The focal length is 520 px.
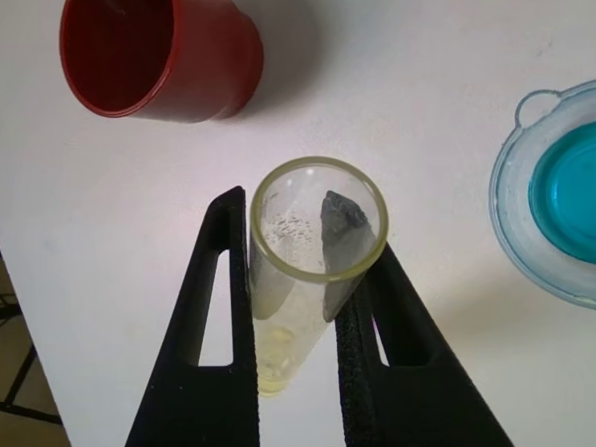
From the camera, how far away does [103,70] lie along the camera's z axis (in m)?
0.281

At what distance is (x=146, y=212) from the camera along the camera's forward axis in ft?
1.194

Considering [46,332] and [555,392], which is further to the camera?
[46,332]

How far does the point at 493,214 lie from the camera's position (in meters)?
0.226

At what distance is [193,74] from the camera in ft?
0.823

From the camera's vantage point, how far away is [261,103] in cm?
31.8

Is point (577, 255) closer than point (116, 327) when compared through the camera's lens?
Yes

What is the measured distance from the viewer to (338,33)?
0.965 feet

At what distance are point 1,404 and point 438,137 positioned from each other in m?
1.436

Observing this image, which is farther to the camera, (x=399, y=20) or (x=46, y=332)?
(x=46, y=332)

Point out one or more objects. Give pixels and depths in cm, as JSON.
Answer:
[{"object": "dark-red cup", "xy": [197, 59], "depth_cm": 24.7}]

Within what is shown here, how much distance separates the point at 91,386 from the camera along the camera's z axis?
15.87 inches

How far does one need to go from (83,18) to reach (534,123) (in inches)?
8.93

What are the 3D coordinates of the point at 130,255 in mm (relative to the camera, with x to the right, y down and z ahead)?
(-125, 24, 374)

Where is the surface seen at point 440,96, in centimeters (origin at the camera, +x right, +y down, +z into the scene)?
(7.2, -6.5, 27.3)

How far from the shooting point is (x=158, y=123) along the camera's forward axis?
1.162ft

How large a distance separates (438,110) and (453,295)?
95 millimetres

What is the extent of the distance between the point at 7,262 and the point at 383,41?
370 millimetres
